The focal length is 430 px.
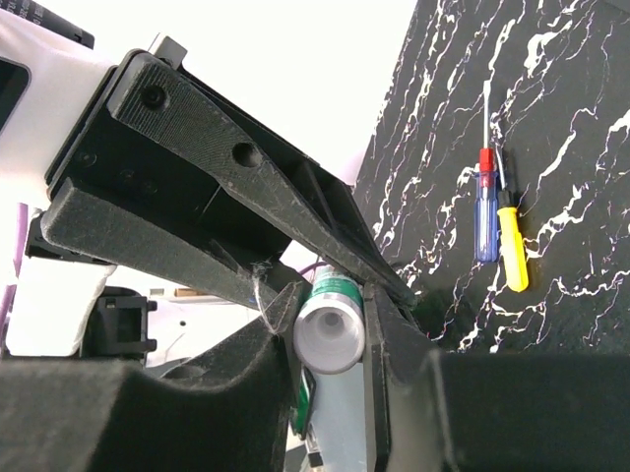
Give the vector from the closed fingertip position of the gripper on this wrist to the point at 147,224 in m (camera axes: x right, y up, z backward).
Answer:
(-0.064, 0.023, -0.003)

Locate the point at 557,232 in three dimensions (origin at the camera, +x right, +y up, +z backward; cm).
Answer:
(21.9, 0.3, -36.4)

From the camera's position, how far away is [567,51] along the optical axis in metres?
0.358

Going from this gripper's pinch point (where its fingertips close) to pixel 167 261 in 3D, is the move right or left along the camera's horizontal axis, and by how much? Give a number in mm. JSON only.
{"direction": "left", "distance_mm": 58}

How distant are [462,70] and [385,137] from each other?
19.1cm

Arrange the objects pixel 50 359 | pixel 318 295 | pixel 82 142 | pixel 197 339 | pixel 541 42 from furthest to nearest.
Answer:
pixel 197 339
pixel 50 359
pixel 541 42
pixel 82 142
pixel 318 295

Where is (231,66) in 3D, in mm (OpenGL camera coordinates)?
(-120, 248, -639)

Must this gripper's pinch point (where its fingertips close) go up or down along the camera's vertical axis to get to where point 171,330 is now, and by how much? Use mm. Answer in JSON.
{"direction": "down", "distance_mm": 87}

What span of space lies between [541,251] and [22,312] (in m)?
0.445

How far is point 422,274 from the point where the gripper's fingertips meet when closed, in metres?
0.440

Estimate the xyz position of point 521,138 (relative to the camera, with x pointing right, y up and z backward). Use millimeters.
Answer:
(206, 98, -408)

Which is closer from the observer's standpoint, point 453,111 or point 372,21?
point 453,111

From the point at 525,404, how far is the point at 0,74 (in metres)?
0.164

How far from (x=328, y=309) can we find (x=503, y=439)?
87 millimetres

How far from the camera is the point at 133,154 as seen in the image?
0.514ft

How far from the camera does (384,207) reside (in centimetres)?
67.1

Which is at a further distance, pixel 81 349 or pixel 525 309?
pixel 81 349

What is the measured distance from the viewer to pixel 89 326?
458 mm

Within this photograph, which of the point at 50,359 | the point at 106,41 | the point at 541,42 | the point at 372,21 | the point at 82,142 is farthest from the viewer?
the point at 372,21

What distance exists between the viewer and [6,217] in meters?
0.714

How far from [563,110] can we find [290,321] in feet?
1.205

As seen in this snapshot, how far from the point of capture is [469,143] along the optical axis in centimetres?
48.0

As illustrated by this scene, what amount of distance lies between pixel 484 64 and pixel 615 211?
0.755ft

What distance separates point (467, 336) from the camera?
1.570 feet

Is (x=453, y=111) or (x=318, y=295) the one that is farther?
(x=453, y=111)

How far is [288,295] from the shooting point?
0.126m

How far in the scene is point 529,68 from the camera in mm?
399
